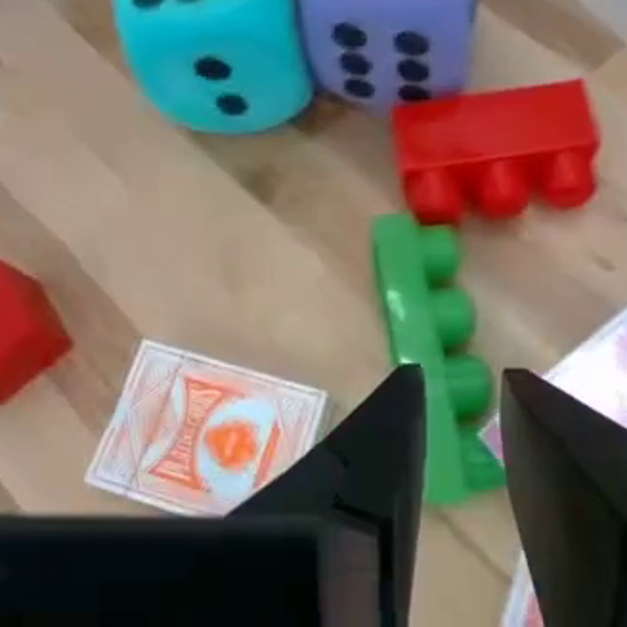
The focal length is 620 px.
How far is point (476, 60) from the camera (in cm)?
34.9
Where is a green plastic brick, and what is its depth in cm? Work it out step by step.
Position in the image: (415, 253)
Edge pixels: (404, 215), (471, 492)
Span in the image = √((471 − 404)² + (492 − 215)²) = 285 px
Actual span ≈ 12.3 cm
Distance from the camera = focal length × actual span ÷ span in the image = 620 × 12.3 ÷ 285 = 26.8 cm
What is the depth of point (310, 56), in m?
0.310
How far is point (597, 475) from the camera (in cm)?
6.7
